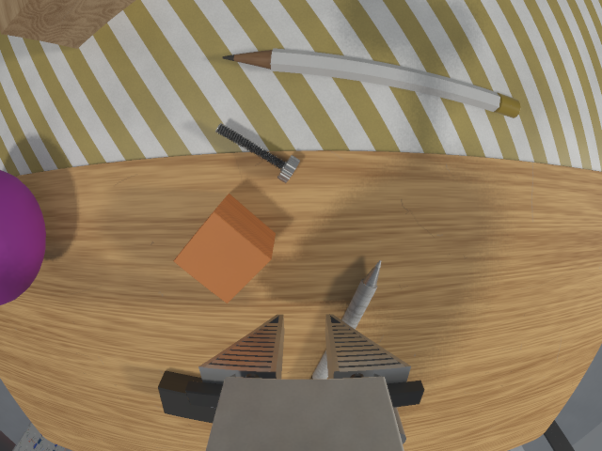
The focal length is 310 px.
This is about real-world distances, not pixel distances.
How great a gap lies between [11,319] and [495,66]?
1.241 ft

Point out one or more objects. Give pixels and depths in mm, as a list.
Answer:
- pencil (379, 76): 118 mm
- pen (354, 312): 155 mm
- cube (228, 249): 120 mm
- bolt (239, 139): 126 mm

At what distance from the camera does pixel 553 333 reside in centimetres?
18.3

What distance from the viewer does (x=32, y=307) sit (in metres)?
0.166

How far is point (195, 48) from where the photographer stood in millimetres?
120

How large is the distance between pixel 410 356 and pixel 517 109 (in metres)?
0.157

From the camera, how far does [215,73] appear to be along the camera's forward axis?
0.410ft

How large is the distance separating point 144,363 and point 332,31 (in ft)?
0.736

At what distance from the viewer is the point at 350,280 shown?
159 millimetres

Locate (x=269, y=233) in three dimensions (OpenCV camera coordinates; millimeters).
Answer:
(-14, 4, 142)

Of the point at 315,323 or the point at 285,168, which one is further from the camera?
the point at 315,323

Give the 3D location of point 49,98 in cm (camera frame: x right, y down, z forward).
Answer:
(-13.9, -7.0, 12.2)

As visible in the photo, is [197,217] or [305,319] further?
[305,319]

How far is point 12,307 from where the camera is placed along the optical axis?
16.7 cm

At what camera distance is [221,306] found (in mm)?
163

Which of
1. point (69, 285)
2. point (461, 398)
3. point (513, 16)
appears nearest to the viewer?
point (513, 16)

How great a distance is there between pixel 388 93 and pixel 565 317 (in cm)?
22.2

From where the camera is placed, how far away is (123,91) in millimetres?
125
